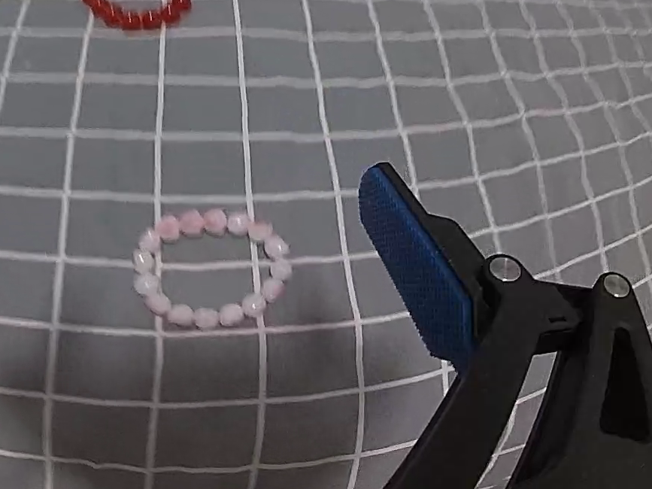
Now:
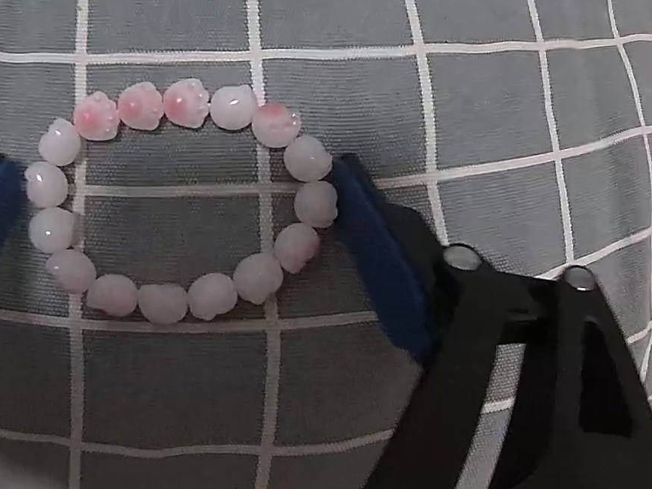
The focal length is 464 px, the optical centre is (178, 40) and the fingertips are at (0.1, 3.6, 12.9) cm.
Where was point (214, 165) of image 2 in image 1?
[229, 253]
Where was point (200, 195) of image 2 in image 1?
[222, 268]
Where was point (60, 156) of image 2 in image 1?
[150, 247]
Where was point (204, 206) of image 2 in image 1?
[224, 273]
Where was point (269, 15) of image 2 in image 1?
[256, 176]
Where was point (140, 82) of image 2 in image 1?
[190, 210]
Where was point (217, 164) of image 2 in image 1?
[230, 252]
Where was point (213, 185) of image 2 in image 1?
[228, 262]
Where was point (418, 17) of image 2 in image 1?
[337, 176]
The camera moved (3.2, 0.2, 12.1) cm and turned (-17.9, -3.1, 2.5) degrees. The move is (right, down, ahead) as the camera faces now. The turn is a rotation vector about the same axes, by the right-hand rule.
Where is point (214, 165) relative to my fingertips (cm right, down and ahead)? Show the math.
Match in image 1: (229, 253)
Lens distortion: too large to triangulate
Estimated depth ≈ 11.7 cm
Right of the camera = (x − centre x) × depth / focal length = (214 − 178) × 11.7 / 464 = 0.9 cm
Down from the camera = (y − centre y) × depth / focal length = (165 − 40) × 11.7 / 464 = 3.2 cm
From the fingertips = (right, down, depth) − fingertips = (0.9, 3.2, 11.7) − (0.1, 3.6, 12.9) = (0.8, -0.4, -1.2) cm
Between the fingers? yes
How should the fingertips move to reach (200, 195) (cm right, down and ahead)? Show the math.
Match in image 1: (222, 268)
Lens distortion: too large to triangulate
Estimated depth ≈ 11.4 cm
Right of the camera ≈ 0.6 cm
Down from the camera ≈ 4.0 cm
From the fingertips = (right, down, depth) − fingertips = (0.6, 4.0, 11.4) − (0.1, 3.6, 12.9) = (0.5, 0.4, -1.5) cm
Between the fingers? yes
